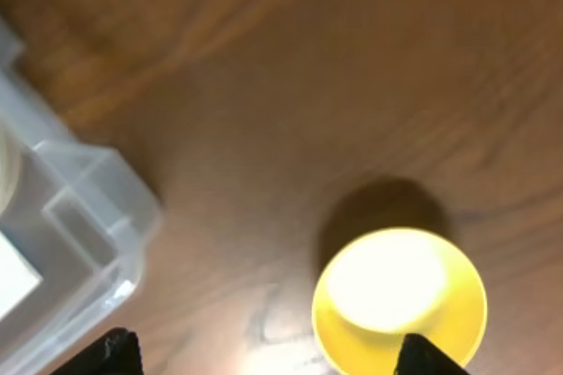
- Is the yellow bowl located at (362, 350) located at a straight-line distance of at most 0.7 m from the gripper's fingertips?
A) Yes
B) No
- A
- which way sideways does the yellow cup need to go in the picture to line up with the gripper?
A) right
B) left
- B
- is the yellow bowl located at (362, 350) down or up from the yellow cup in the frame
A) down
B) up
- A
